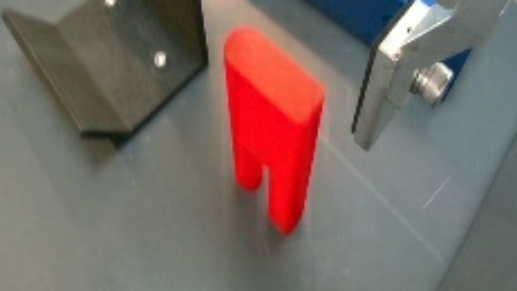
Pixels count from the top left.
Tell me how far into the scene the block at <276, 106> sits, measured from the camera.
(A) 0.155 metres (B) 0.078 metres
(A) 0.155 metres
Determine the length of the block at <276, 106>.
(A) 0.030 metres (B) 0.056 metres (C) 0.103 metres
(C) 0.103 metres
